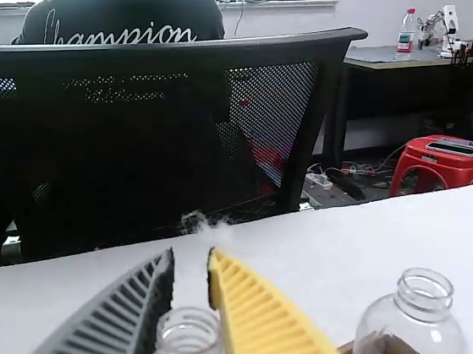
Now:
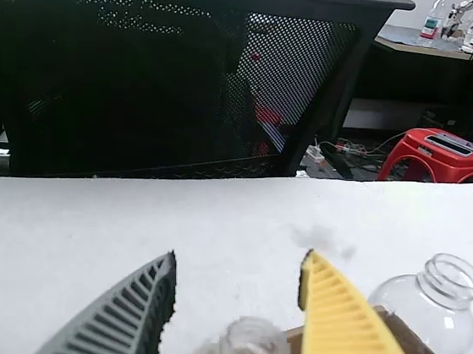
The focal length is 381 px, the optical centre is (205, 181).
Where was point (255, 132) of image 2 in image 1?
[252, 173]
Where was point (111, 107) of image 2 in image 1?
[110, 177]
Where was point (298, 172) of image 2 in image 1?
[301, 205]
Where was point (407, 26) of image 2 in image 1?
[384, 45]
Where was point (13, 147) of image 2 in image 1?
[21, 234]
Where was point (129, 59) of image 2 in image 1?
[119, 130]
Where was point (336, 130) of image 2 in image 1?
[338, 155]
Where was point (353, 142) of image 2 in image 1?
[358, 163]
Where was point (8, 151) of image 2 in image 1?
[18, 238]
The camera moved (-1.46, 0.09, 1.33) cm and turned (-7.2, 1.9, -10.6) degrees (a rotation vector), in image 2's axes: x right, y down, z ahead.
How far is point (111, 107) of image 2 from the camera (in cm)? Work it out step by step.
In image 1: (110, 177)
Lens distortion: small
Without the rotation = (110, 177) rotated by (7.2, -1.9, 10.6) degrees = (102, 110)
Shift in x = 102 - 111 = -9 px, too small to triangulate
Estimated depth ≈ 47.9 cm
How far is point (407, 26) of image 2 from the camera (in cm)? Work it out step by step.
In image 1: (384, 45)
Lens distortion: small
Without the rotation = (384, 45) rotated by (7.2, -1.9, 10.6) degrees = (404, 27)
Shift in x = 404 - 407 = -3 px, too small to triangulate
Estimated depth ≈ 203.0 cm
